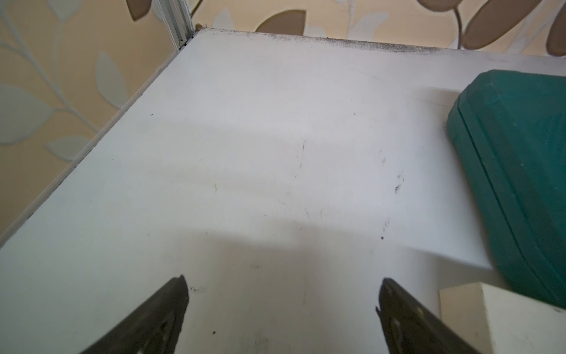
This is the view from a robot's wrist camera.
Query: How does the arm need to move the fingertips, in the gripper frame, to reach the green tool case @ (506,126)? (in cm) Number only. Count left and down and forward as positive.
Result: (-17.0, -5.2, 8.6)
